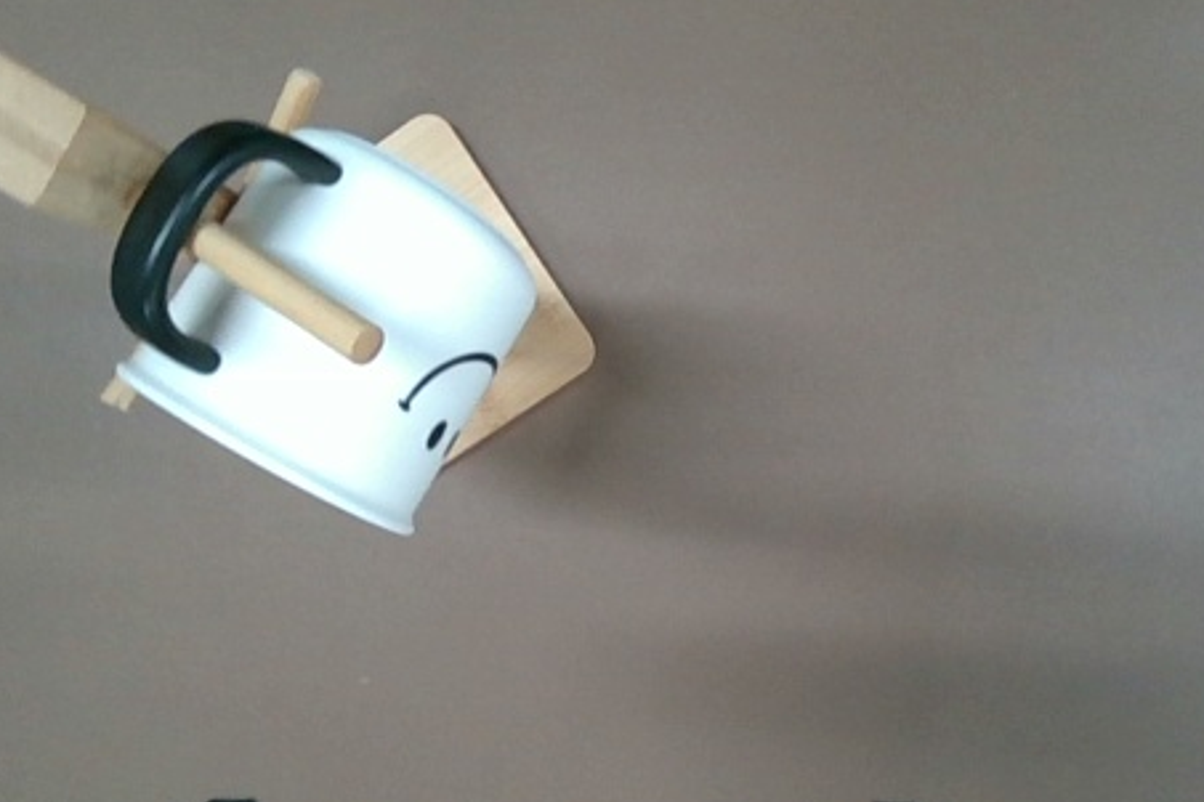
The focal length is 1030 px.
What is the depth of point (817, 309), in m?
0.55
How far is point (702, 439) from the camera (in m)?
0.55
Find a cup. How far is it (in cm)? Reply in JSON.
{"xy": [365, 434], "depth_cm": 27.4}
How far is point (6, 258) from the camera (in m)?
0.56
